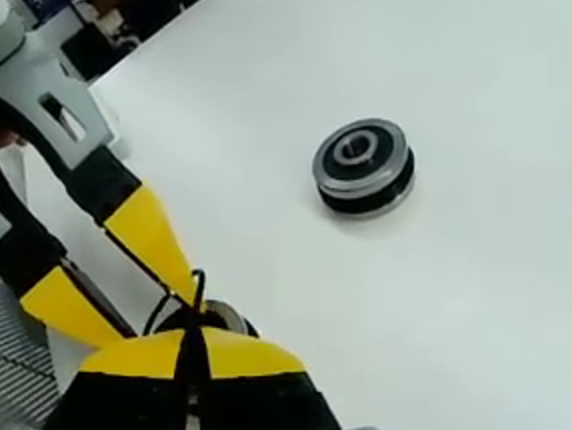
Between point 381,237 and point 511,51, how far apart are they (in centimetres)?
12.6

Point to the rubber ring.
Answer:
(175, 317)

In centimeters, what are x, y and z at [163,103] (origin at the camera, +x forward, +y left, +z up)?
(35.1, 10.7, 9.8)

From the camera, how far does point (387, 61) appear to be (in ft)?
0.783

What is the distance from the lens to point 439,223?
0.509 ft

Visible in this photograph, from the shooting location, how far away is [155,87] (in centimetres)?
38.8

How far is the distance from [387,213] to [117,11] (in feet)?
12.638

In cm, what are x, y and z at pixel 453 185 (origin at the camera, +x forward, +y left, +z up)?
(16.2, -6.8, 0.9)

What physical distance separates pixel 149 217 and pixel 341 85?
0.155 meters

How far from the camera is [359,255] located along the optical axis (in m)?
0.163

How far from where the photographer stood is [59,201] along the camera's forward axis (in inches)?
12.45

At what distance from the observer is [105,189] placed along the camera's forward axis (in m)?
0.136

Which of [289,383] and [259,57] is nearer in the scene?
[289,383]

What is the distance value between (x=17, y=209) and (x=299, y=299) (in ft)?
0.375

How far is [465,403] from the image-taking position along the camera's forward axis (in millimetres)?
109

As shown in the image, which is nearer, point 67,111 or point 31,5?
point 67,111

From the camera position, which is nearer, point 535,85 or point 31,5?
point 535,85

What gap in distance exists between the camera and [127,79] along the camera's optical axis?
45.6 centimetres
